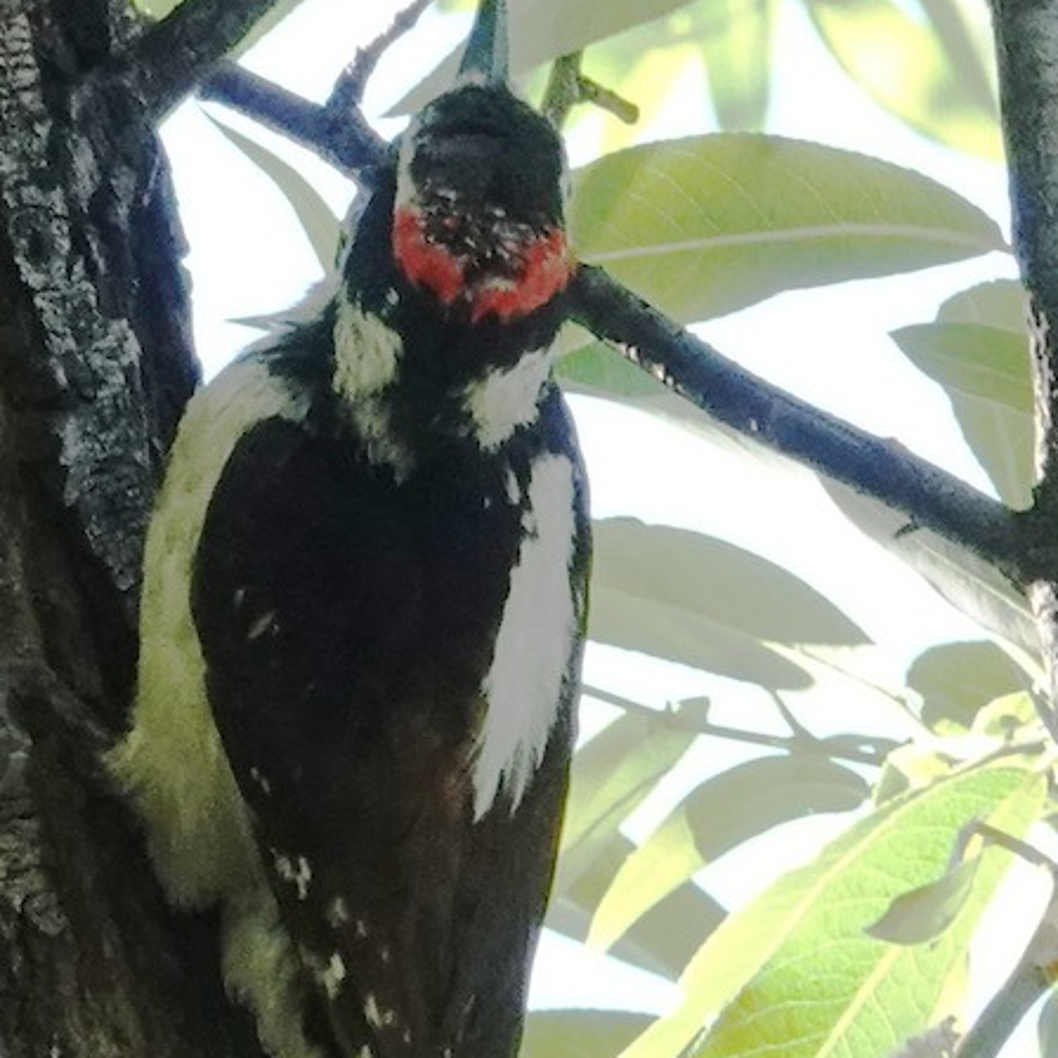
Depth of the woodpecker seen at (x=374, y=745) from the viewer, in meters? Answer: Approximately 0.711 meters.
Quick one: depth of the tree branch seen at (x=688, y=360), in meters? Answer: Approximately 0.626 meters.
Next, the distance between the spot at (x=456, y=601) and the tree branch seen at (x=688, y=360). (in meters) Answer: Approximately 0.108 meters.
